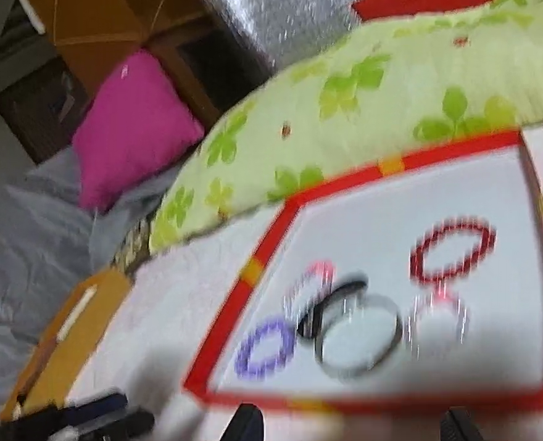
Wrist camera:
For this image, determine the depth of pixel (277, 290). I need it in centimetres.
Looks like 35.0 centimetres.
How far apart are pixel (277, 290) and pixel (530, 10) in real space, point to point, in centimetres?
52.6 centimetres
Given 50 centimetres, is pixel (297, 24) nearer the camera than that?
No.
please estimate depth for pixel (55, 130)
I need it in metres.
Pixel (55, 130) sits about 4.090 metres away.
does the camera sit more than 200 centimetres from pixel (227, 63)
No.
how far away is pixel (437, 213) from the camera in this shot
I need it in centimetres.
About 29.6 centimetres.
